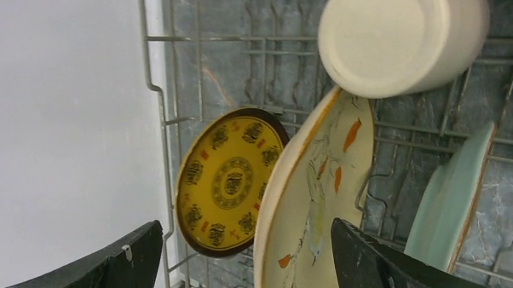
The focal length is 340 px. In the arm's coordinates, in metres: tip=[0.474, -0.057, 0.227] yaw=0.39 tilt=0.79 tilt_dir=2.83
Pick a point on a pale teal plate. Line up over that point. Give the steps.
Pale teal plate: at (441, 224)
Spot straight below the gripper: (287, 199)
Gap right in the image ≈ 0.069 m
Gap up in the image ≈ 0.000 m
Image right, in the arm's axes = (cos(yaw), sin(yaw)) = (cos(0.39), sin(0.39)) = (0.925, 0.380)
Image up, in the arm's axes = (-sin(yaw), cos(yaw)) = (-0.380, 0.925)
Move = gap right × image right + gap up × image up = 0.069 × (0.925, 0.380) + 0.000 × (-0.380, 0.925) = (0.064, 0.026) m
Goal = tip + move = (0.474, -0.057) + (0.064, 0.026) = (0.538, -0.031) m
Length of the move = √(0.064² + 0.026²) = 0.069 m
Lined up before the move (within 0.02 m)? 0.069 ≥ 0.02, so no
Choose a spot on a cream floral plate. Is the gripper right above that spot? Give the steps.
Cream floral plate: at (319, 173)
Spot straight below the gripper: (287, 199)
Gap right in the image ≈ -0.023 m, ignoring height (the point only appears right of the landing spot because of the viewpoint)
Gap up in the image ≈ -0.016 m, ignoring height (the point only appears above the landing spot because of the viewpoint)
Image right, in the arm's axes = (cos(yaw), sin(yaw)) = (cos(0.39), sin(0.39)) = (0.925, 0.380)
Image up, in the arm's axes = (-sin(yaw), cos(yaw)) = (-0.380, 0.925)
Move = gap right × image right + gap up × image up = -0.023 × (0.925, 0.380) + (-0.016) × (-0.380, 0.925) = (-0.015, -0.024) m
Goal = tip + move = (0.474, -0.057) + (-0.015, -0.024) = (0.459, -0.081) m
Length of the move = √((-0.015)² + (-0.024)²) = 0.028 m
Lined up (within 0.02 m)? 0.028 ≥ 0.02, so no
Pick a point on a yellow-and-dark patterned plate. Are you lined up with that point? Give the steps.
Yellow-and-dark patterned plate: at (227, 166)
Spot straight below the gripper: (287, 199)
Gap right in the image ≈ -0.123 m
Gap up in the image ≈ -0.035 m, ignoring height (the point only appears above the landing spot because of the viewpoint)
Image right, in the arm's axes = (cos(yaw), sin(yaw)) = (cos(0.39), sin(0.39)) = (0.925, 0.380)
Image up, in the arm's axes = (-sin(yaw), cos(yaw)) = (-0.380, 0.925)
Move = gap right × image right + gap up × image up = -0.123 × (0.925, 0.380) + (-0.035) × (-0.380, 0.925) = (-0.100, -0.079) m
Goal = tip + move = (0.474, -0.057) + (-0.100, -0.079) = (0.374, -0.136) m
Length of the move = √((-0.100)² + (-0.079)²) = 0.127 m
Lined up (within 0.02 m)? 0.127 ≥ 0.02, so no
